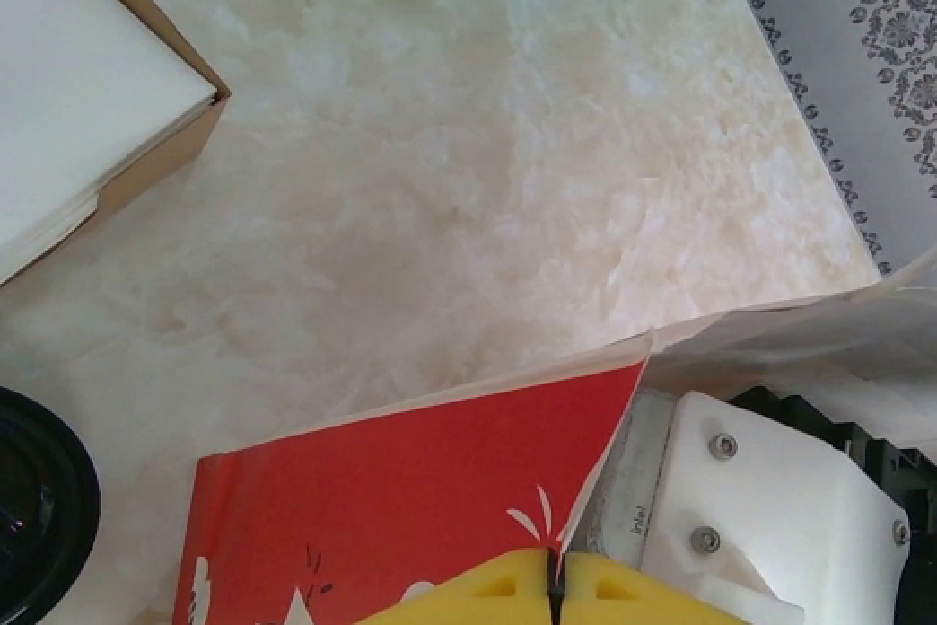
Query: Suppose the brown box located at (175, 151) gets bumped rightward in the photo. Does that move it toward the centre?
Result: yes
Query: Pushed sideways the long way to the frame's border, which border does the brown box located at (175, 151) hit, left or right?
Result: right
